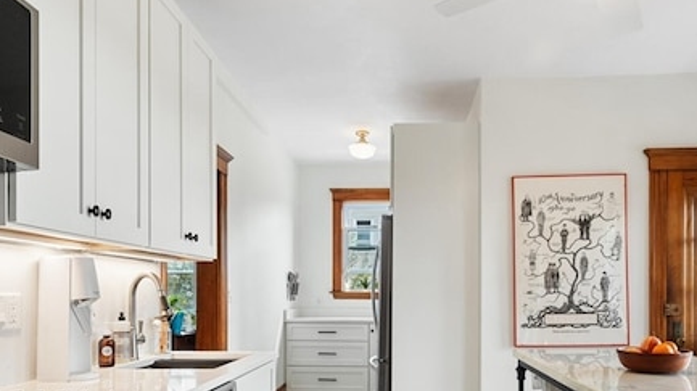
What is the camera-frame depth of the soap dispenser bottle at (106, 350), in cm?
223.2
